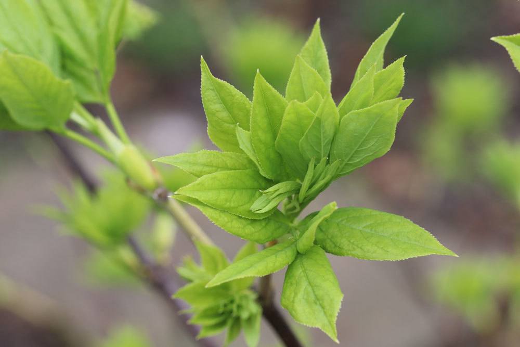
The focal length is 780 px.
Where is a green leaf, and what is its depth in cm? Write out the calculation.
Location: (376, 236)
Opposite edges: (319, 229), (455, 255)
Apparent span = √((455 − 319)² + (255 − 229)²) = 138 px
Actual span ≈ 3.7 cm
Distance = focal length × actual span / apparent span = 780 × 3.7 / 138 = 20.9 cm
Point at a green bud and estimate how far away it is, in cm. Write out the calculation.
Location: (136, 167)
Opposite edges: (121, 149), (154, 188)
Apparent span = √((154 − 121)² + (188 − 149)²) = 51 px
Actual span ≈ 1.7 cm
Distance = focal length × actual span / apparent span = 780 × 1.7 / 51 = 26.0 cm
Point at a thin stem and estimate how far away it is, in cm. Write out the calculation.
Location: (87, 143)
Opposite edges: (61, 130), (113, 158)
Apparent span = √((113 − 61)² + (158 − 130)²) = 59 px
Actual span ≈ 2.0 cm
Distance = focal length × actual span / apparent span = 780 × 2.0 / 59 = 26.4 cm
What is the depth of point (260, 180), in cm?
22.0
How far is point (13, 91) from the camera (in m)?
0.242
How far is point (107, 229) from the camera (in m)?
0.344
